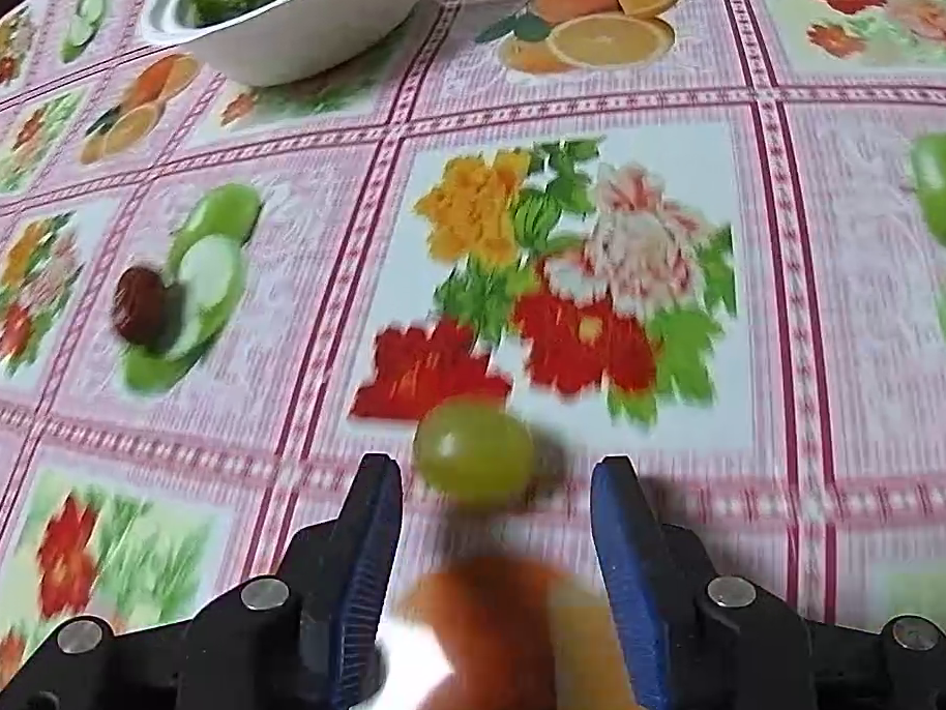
Q: With the gripper opened to 0.01 meters, will the green grape at <471, 448> fit between the fingers? Return a boolean.
A: false
Q: Which of the green grape at <471, 448> or the orange fruit at <609, 37> is the shorter distance from the camera? Reply in plain English.
A: Should be the green grape.
